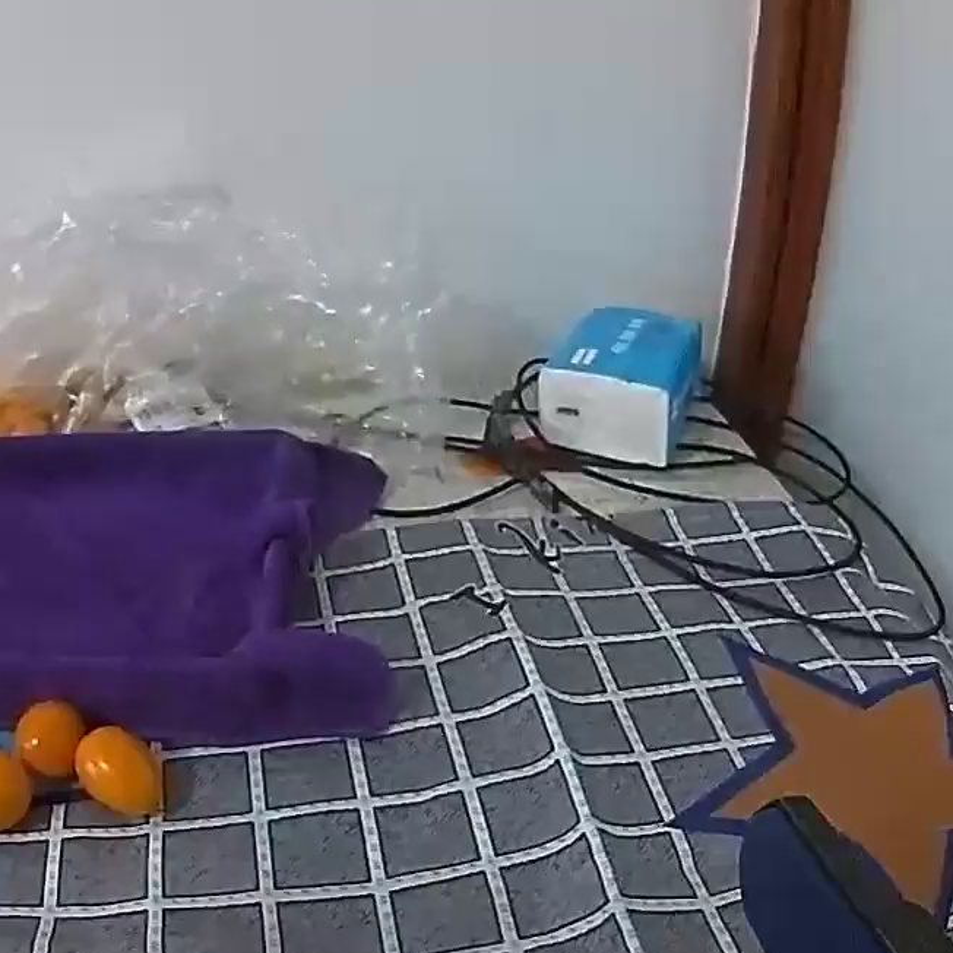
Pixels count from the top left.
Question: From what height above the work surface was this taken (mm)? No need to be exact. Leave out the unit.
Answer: 296

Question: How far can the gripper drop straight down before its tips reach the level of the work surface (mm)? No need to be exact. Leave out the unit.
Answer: 191

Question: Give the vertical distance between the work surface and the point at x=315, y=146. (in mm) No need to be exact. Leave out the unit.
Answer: 169

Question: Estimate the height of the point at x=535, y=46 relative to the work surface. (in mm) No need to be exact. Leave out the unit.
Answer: 246

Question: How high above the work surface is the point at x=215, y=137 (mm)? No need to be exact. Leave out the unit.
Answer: 181

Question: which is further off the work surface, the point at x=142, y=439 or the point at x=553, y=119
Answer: point at x=553, y=119

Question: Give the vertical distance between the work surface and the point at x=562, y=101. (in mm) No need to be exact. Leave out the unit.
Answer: 204

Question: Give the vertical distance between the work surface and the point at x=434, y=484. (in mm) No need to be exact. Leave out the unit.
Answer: 0

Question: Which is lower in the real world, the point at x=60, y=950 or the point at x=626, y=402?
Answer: point at x=60, y=950

